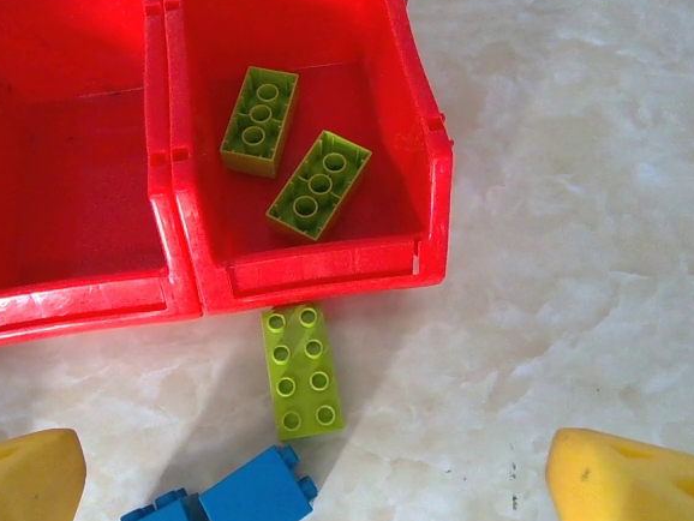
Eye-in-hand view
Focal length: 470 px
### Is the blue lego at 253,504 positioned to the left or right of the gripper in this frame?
To reach the blue lego at 253,504, the hand has to go left.

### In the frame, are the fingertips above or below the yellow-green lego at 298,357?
The fingertips appear below the yellow-green lego at 298,357 in the frame.

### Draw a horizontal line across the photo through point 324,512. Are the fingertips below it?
No.

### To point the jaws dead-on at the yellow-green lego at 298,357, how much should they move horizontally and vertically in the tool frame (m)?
To center the yellow-green lego at 298,357 on the tool axis, the gripper moves 0.008 metres to the left and 0.065 metres down.

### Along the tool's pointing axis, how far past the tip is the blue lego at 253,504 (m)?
Along where the gripper points, the separation between its tips and the blue lego at 253,504 is 0.068 metres.

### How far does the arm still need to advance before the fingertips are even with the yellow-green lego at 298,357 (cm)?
In the pointing direction, the distance still to close between the jaws and the yellow-green lego at 298,357 is 12.3 centimetres.

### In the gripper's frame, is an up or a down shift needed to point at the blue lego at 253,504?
In the end effector's frame, the vertical direction toward the blue lego at 253,504 is down.

